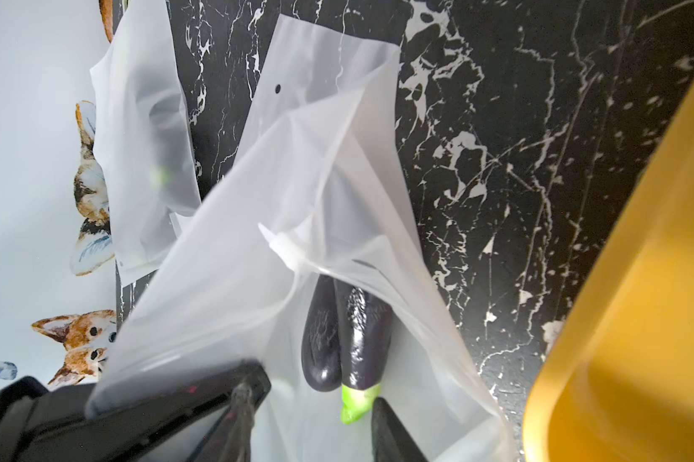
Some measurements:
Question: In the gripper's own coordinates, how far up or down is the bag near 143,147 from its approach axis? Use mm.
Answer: up 44 mm

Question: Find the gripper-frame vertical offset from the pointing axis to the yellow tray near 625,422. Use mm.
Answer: down 47 mm

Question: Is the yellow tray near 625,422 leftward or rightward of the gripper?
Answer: right

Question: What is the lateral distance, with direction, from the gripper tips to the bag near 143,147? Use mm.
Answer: left 194 mm

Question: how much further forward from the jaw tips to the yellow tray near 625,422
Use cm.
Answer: 3 cm

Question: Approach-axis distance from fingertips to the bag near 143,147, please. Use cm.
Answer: 27 cm

